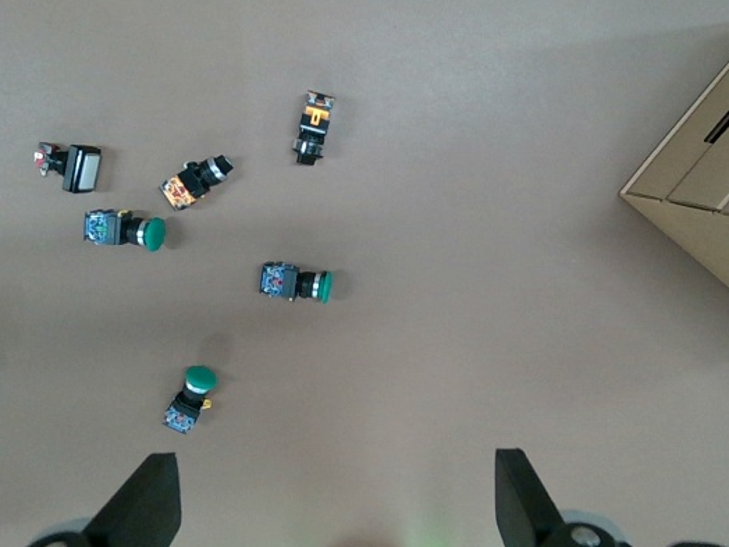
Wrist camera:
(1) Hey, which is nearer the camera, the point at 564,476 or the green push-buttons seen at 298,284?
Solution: Pretty sure it's the green push-buttons seen at 298,284.
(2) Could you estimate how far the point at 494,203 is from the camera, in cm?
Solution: Roughly 61.7 cm from the viewpoint.
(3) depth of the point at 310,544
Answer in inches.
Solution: It's roughly 28.7 in from the lens.
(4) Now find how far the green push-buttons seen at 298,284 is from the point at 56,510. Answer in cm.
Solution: About 45.0 cm.
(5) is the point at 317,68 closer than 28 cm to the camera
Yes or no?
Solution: no
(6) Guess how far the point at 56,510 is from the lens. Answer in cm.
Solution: Looks like 70.6 cm.
